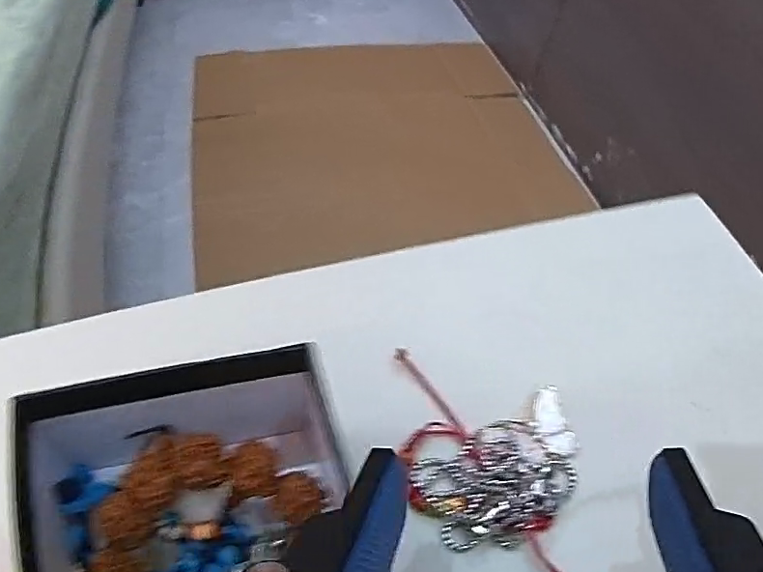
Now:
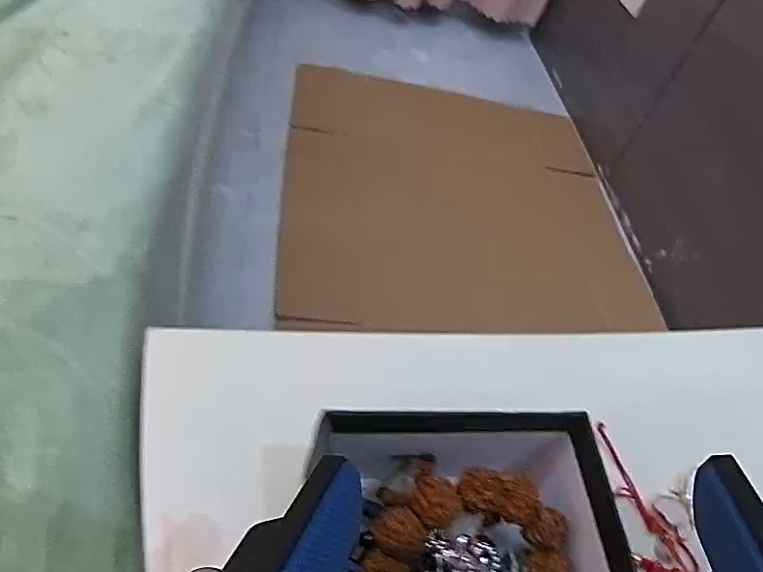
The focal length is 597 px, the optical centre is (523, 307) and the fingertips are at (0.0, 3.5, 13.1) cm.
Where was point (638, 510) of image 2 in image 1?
[462, 447]
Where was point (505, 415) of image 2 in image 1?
[210, 364]
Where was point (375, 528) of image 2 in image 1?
[99, 517]
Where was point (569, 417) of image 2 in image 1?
[287, 354]
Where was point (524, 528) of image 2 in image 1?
[271, 499]
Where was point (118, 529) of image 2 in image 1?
out of view
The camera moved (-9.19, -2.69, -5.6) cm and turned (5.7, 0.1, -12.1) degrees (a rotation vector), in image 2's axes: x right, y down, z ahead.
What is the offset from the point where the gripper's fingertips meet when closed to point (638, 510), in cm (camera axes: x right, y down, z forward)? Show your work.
Same point in image 1: (462, 447)
Lens distortion: small
Corrected for the turn = (462, 447) rotated by (-5.7, -0.1, 12.1) degrees = (424, 494)
Disparity in x = 424 - 638 = -214 px
Pixels from centre = 424 - 523 = -99 px
Depth = (focal length · move right - pixels from centre · move ahead) / disparity = (597 · (-9.19) - (-99) · (-5.6)) / (-214) = (-5486.43 - 554.4) / (-214) = -6040.83 / (-214) = 28.2 cm
Right of the camera ≈ 5.7 cm
Down from the camera ≈ 10.1 cm
From the fingertips = (right, down, depth) - fingertips = (5.7, 10.1, 28.2) - (0.0, 3.5, 13.1) = (5.7, 6.6, 15.1) cm
Between the fingers? no
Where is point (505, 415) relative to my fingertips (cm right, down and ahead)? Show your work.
Same point in image 1: (210, 364)
Lens distortion: too large to triangulate
Depth by eye ≈ 21.6 cm
Right of the camera = (x - centre x) · depth / focal length = (505 - 523) · 21.6 / 597 = -0.7 cm
Down from the camera = (y - centre y) · depth / focal length = (415 - 307) · 21.6 / 597 = 3.9 cm
From the fingertips = (right, down, depth) - fingertips = (-0.7, 3.9, 21.6) - (0.0, 3.5, 13.1) = (-0.7, 0.4, 8.5) cm
Between the fingers? no
